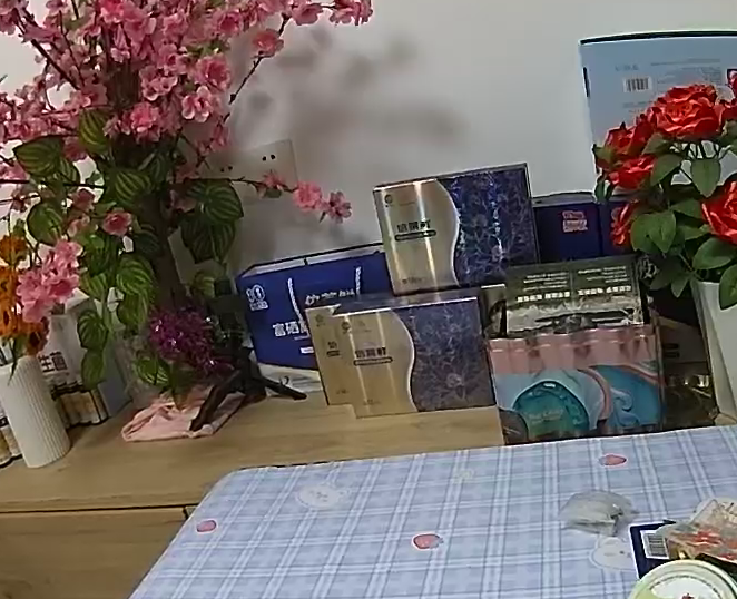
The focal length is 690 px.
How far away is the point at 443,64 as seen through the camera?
1056 millimetres

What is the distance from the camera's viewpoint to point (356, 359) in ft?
3.28

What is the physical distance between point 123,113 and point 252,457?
21.78 inches

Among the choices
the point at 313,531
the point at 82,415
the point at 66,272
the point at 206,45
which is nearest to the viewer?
the point at 313,531

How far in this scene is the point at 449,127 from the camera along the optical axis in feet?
3.54

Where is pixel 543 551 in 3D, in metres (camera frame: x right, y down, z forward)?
(0.151, 0.218, 0.553)

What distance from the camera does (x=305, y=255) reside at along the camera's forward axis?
3.890ft

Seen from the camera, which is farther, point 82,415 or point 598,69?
point 82,415

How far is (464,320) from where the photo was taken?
931 mm

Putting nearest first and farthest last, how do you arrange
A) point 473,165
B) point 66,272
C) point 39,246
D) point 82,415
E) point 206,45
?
point 66,272, point 206,45, point 39,246, point 473,165, point 82,415

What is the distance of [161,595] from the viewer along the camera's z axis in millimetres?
611

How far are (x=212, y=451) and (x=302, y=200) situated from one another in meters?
0.41

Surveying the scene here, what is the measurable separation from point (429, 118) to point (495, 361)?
48.0 cm

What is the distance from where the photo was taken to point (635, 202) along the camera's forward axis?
30.15 inches

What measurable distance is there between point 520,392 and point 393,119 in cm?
53.7

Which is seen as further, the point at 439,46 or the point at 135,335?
the point at 135,335

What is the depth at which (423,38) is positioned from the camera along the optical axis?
1.05 m

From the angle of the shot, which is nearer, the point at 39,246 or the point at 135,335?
the point at 39,246

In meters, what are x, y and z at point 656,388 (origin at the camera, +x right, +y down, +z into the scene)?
(0.325, 0.094, 0.725)

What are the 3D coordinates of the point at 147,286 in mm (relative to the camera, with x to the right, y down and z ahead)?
(-370, -33, 1112)

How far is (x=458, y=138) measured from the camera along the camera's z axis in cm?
107.8

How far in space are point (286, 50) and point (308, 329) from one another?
480 mm

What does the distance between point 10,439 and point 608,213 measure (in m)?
1.15
